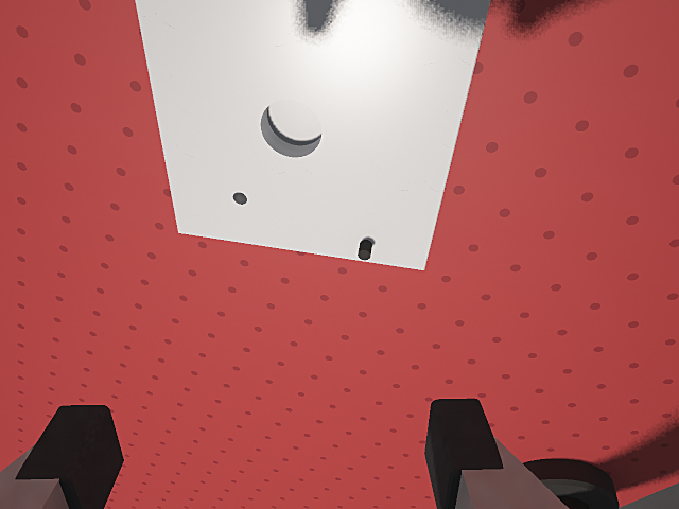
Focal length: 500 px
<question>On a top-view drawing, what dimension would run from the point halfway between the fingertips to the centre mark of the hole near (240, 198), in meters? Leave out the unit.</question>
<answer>0.076</answer>
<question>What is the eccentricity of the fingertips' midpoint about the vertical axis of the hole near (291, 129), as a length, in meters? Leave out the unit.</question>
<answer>0.031</answer>
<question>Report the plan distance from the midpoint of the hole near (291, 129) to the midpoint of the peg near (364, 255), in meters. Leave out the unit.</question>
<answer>0.073</answer>
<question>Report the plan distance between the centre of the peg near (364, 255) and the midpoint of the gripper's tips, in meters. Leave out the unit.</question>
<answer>0.068</answer>
